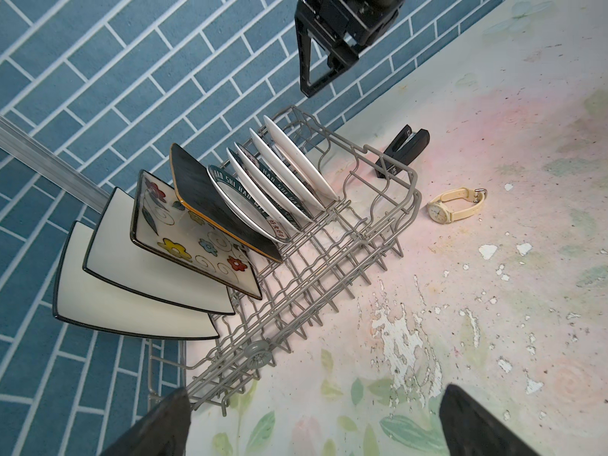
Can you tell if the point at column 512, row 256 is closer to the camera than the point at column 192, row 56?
yes
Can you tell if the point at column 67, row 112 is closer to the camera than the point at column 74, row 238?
no
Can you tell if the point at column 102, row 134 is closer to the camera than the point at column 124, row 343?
no
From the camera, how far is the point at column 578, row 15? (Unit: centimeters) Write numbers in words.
forty-five centimetres
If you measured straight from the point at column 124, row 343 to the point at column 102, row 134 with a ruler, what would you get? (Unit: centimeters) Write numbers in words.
thirty-nine centimetres
